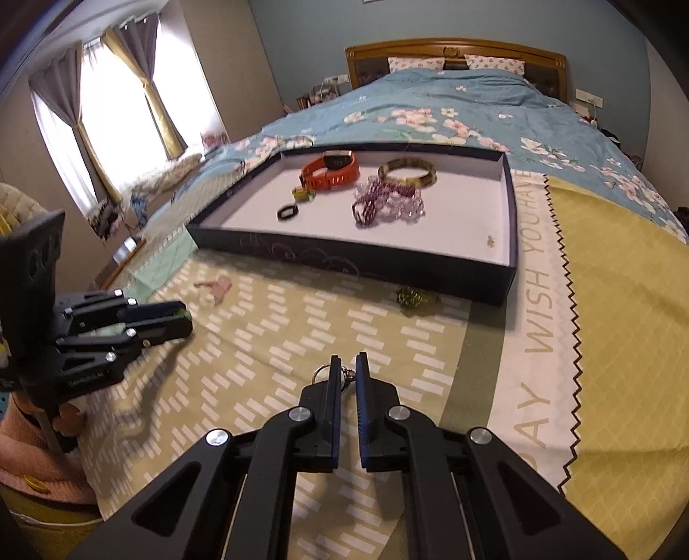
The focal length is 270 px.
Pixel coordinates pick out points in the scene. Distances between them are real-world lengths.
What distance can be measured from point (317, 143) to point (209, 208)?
42.4 cm

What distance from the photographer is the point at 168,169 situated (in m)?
1.65

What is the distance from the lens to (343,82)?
6.059ft

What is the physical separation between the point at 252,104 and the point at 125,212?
1.60 m

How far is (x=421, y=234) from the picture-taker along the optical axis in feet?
0.64

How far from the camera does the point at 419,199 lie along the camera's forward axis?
205 mm

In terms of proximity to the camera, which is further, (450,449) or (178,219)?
(178,219)

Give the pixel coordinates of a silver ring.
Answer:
(322,374)

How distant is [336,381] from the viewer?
0.300 ft

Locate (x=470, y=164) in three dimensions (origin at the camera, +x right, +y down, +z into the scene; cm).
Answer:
(13.4, -14.5, 23.6)

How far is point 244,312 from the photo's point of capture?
0.595 feet

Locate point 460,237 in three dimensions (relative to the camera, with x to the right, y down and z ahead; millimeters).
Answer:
(86, -46, 183)

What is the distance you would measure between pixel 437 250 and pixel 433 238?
0.01 m

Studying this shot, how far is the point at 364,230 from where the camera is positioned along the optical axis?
211 mm

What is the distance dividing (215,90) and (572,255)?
2700 mm

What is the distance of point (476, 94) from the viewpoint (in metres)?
1.00

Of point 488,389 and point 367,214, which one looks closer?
point 488,389

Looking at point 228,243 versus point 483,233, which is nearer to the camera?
point 483,233
